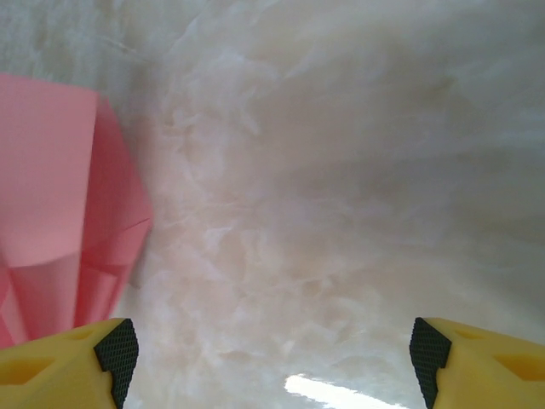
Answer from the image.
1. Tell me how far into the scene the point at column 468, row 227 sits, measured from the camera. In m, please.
0.112
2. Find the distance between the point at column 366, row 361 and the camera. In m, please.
0.132
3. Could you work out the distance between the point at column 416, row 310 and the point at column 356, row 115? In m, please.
0.079
